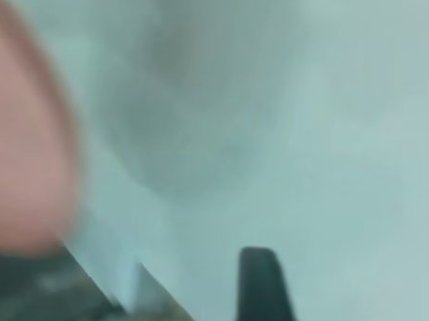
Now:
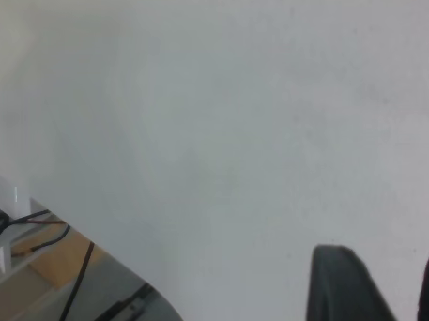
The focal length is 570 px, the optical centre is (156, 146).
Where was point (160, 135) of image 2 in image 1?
[327, 273]
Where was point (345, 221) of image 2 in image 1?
out of view
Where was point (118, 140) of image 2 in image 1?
[281, 268]
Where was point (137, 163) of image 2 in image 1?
[296, 294]
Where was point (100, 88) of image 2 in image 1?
[272, 217]
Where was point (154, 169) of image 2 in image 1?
[314, 304]
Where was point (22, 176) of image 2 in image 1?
[171, 280]
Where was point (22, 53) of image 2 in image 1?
[200, 170]
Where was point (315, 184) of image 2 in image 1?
out of view
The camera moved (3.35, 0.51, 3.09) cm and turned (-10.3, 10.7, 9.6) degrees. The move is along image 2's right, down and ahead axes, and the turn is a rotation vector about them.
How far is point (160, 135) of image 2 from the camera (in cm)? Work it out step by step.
Same point in image 1: (327, 273)
Lens distortion: small
Without the rotation = (327, 273) rotated by (10.3, -10.7, -9.6) degrees = (223, 146)
Disparity in x = 223 − 160 = 63 px
Pixels from centre = 223 − 156 = 67 px
Depth = (focal length × move right − pixels from centre × move ahead) / disparity = (570 × 3.35 − 67 × 3.09) / 63 = (1909.5 − 207.03) / 63 = 1702.47 / 63 = 27.0 cm
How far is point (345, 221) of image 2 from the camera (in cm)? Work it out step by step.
Same point in image 1: out of view, so can't triangulate
Depth by eye ≈ 22.4 cm
